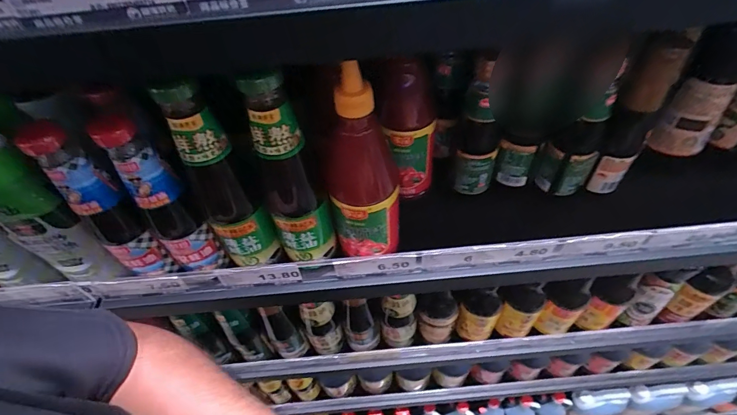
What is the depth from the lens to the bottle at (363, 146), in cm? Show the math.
Opposite edges: (349, 60), (368, 256)
Actual size across the view ≈ 18.6 cm
Size in the image = √((368 - 349)² + (256 - 60)²) = 197 px
Focal length ≈ 370 px
Distance from the camera = focal length × actual size / size in the image = 370 × 18.6 / 197 = 34.9 cm
